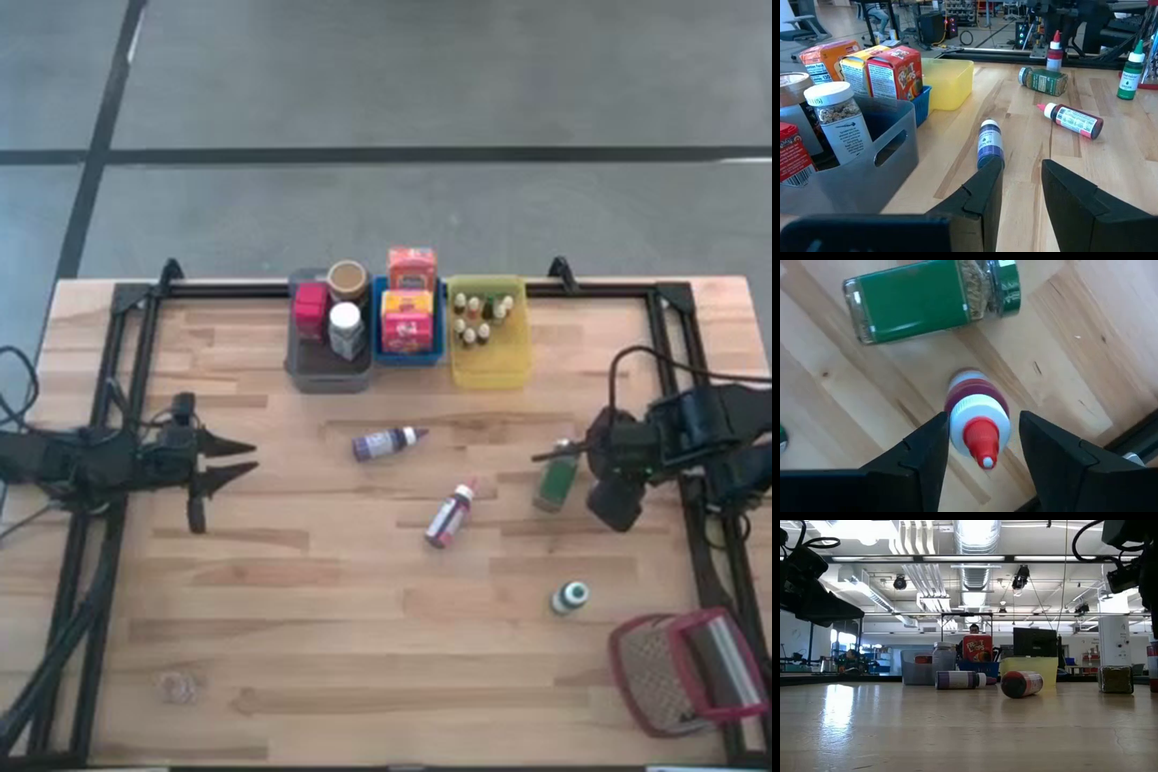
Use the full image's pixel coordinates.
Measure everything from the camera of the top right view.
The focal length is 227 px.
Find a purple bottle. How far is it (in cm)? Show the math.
Pixel: (989, 144)
Opposite edges: (977, 144), (1002, 144)
Size in the image = 1002 - 977 = 25 px
True size ~ 3.4 cm
Depth = focal length * true size / size in the image = 227 * 3.4 / 25 = 30.9 cm
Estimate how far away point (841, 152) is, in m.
0.278
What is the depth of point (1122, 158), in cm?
30.1
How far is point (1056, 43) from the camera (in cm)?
50.3
